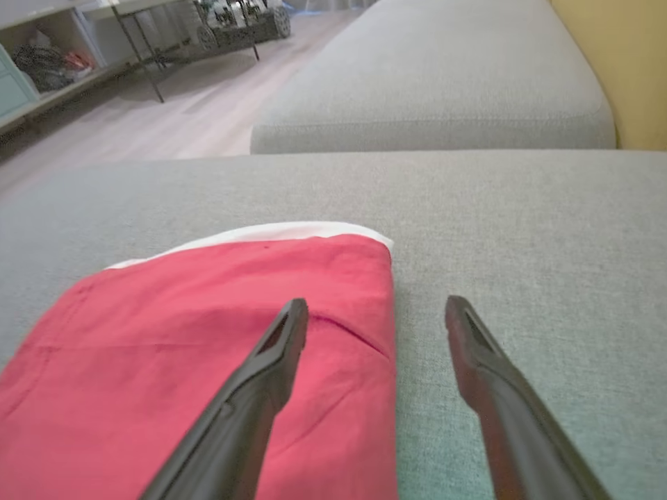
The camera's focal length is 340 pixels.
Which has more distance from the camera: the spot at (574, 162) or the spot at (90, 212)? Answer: The spot at (90, 212) is further.
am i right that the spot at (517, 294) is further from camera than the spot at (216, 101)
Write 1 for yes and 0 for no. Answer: 0
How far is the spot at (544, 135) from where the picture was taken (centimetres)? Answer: That's 43.2 centimetres.
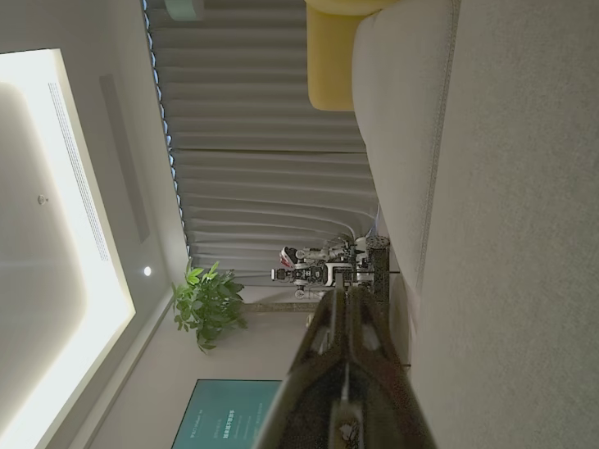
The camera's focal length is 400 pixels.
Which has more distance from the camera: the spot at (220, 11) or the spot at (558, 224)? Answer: The spot at (220, 11) is further.
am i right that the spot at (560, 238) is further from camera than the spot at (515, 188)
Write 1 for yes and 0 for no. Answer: 0
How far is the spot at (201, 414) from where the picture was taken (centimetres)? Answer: That's 307.4 centimetres.
